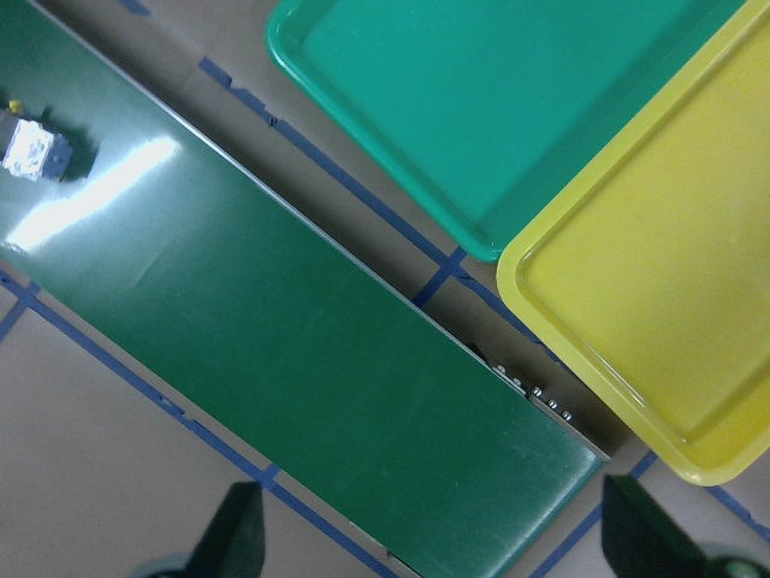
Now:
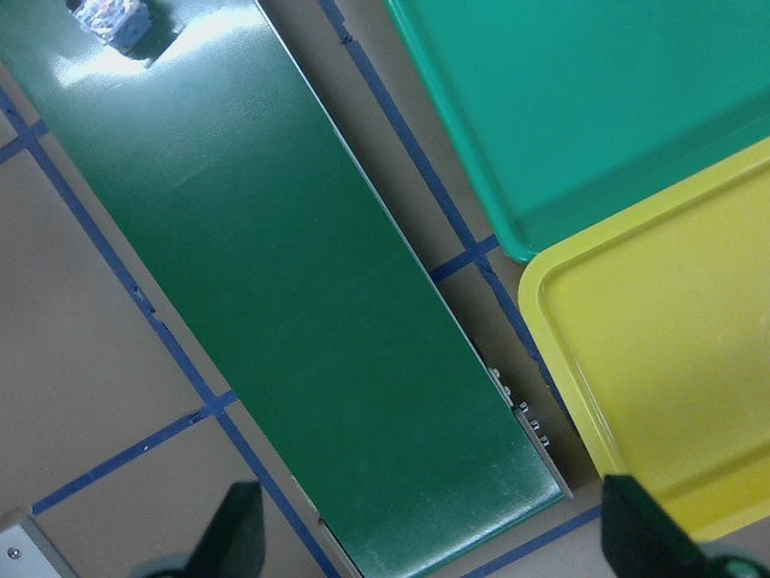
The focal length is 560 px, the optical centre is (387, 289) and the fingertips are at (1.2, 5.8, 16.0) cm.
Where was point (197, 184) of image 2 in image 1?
[156, 272]
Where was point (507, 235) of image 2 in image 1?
[469, 241]
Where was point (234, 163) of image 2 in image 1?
[181, 242]
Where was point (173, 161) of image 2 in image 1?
[128, 259]
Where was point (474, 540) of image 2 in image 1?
[535, 528]
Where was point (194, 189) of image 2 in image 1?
[154, 277]
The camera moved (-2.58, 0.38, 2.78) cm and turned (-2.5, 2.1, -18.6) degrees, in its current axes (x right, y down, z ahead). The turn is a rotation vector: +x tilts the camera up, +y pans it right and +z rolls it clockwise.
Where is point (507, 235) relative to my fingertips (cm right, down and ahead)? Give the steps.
Match in image 1: (469, 241)
Lens distortion: small
Without the rotation = (469, 241) rotated by (2.5, -2.1, 18.6) degrees = (464, 242)
Disparity in x = 464 - 507 = -43 px
Pixels from centre = 464 - 387 = 77 px
Depth = (focal length · move right - pixels from centre · move ahead) / disparity = (560 · (-2.58) - 77 · 2.78) / (-43) = (-1444.8 - 214.06) / (-43) = -1658.86 / (-43) = 38.6 cm
Right of the camera = (x - centre x) · depth / focal length = (507 - 387) · 38.6 / 560 = 8.3 cm
Down from the camera = (y - centre y) · depth / focal length = (235 - 289) · 38.6 / 560 = -3.7 cm
Offset = (right, down, depth) - fingertips = (8.3, -3.7, 38.6) - (1.2, 5.8, 16.0) = (7.1, -9.5, 22.6) cm
Between the fingers? no
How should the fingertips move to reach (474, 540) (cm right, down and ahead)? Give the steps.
Match in image 1: (535, 528)
Lens distortion: small
Without the rotation = (535, 528) rotated by (2.5, -2.1, 18.6) degrees = (433, 529)
Disparity in x = 433 - 474 = -41 px
Pixels from centre = 433 - 387 = 46 px
Depth = (focal length · move right - pixels from centre · move ahead) / disparity = (560 · (-2.58) - 46 · 2.78) / (-41) = (-1444.8 - 127.88) / (-41) = -1572.68 / (-41) = 38.4 cm
Right of the camera = (x - centre x) · depth / focal length = (474 - 387) · 38.4 / 560 = 6.0 cm
Down from the camera = (y - centre y) · depth / focal length = (540 - 289) · 38.4 / 560 = 17.2 cm
Offset = (right, down, depth) - fingertips = (6.0, 17.2, 38.4) - (1.2, 5.8, 16.0) = (4.8, 11.4, 22.4) cm
Between the fingers? no
